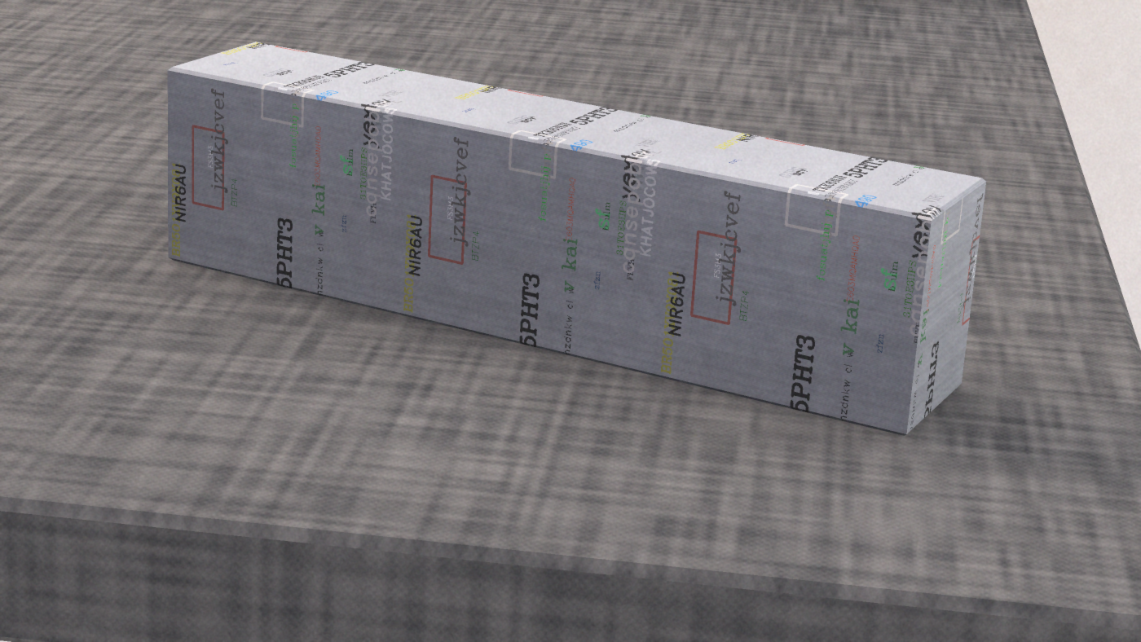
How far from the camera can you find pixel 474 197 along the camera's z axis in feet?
1.67

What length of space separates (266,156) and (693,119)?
0.685ft

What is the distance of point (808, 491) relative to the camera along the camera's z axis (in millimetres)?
447

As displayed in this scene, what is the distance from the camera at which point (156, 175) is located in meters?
0.62

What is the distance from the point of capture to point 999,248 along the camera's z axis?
1.977ft

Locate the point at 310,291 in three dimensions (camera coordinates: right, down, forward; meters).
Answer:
(-0.061, -0.007, 0.538)

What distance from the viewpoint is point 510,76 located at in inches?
29.43

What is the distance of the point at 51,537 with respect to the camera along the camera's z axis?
424mm

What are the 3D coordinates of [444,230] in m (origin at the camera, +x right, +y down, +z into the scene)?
(-0.028, -0.020, 0.516)

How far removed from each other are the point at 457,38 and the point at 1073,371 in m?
0.33

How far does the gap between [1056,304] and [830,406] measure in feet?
0.35

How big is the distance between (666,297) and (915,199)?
0.192 ft

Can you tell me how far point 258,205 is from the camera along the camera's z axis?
53.8 centimetres

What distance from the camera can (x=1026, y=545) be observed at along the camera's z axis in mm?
430

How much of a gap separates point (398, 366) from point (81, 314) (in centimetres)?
7.6

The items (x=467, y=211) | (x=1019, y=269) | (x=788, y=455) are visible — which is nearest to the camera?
(x=788, y=455)

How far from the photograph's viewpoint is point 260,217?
539mm

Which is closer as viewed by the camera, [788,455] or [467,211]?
[788,455]

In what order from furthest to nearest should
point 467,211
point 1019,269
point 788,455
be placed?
1. point 1019,269
2. point 467,211
3. point 788,455

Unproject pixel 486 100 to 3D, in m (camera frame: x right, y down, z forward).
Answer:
(-0.019, -0.051, 0.527)

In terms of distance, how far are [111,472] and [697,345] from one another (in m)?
0.13

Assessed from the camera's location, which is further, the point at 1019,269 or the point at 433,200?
the point at 1019,269
